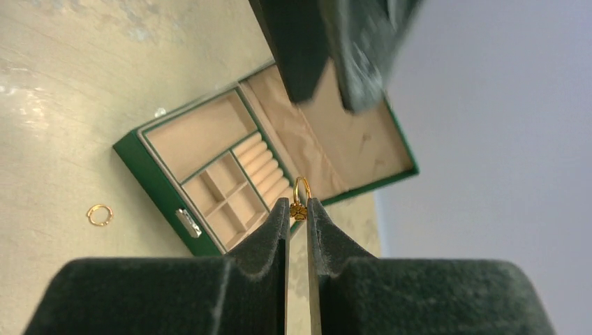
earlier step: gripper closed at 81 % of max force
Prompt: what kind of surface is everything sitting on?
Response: It's a pale, slightly shiny beige surface.

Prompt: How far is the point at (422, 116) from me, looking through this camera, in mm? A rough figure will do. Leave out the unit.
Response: 737

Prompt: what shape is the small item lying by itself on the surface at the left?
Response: It's a round, open ring.

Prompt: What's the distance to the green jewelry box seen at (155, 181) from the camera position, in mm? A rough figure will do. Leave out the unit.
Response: 333

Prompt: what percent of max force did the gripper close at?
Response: It closed at 81 % of max force.

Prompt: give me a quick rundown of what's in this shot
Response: An open green case with beige compartments and padded rolls sits on a pale surface with a gold ring lying nearby, while dark gripper fingers in front hold a small gold item.

